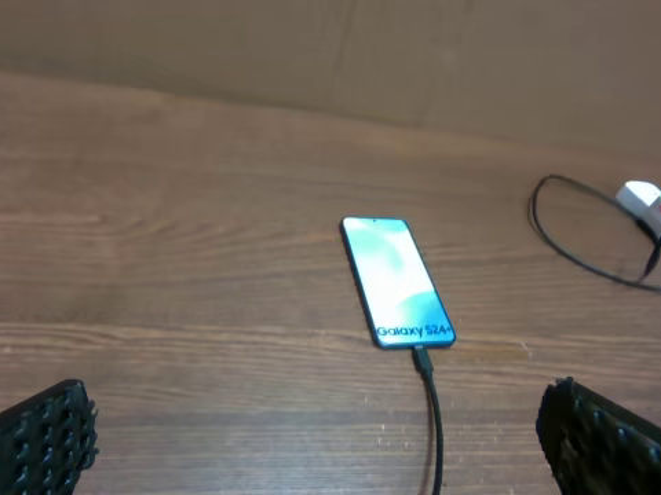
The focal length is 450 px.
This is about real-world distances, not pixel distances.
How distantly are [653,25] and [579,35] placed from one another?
10.2 centimetres

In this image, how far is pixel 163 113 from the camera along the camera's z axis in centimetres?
54.5

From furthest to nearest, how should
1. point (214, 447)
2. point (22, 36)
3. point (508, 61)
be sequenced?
point (508, 61)
point (22, 36)
point (214, 447)

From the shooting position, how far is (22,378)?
28.8 cm

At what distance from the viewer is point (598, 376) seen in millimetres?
415

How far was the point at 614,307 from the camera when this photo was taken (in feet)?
1.60

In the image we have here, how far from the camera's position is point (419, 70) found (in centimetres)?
61.9

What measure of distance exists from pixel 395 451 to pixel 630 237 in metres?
0.47

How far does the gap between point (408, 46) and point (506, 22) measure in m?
0.13

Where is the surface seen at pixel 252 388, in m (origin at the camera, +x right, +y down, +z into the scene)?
(-0.057, 0.103, 0.325)

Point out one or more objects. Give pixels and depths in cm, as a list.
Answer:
- phone [397,281]: 42.3 cm
- charger [423,360]: 36.9 cm

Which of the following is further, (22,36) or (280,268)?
(22,36)

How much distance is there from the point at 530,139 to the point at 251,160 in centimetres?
46.7

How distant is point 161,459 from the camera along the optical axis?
276 mm

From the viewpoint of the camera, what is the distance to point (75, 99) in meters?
0.52

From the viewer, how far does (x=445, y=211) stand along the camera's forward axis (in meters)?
0.54

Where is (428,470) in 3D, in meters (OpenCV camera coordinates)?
(0.069, 0.156, 0.315)

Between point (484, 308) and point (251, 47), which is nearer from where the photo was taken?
point (484, 308)
